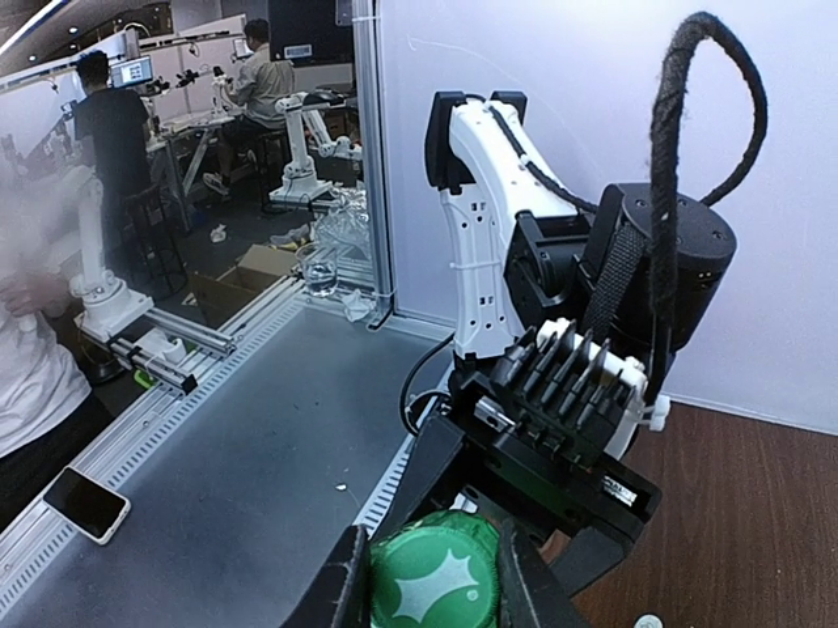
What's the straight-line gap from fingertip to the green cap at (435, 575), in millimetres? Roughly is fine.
10 mm.

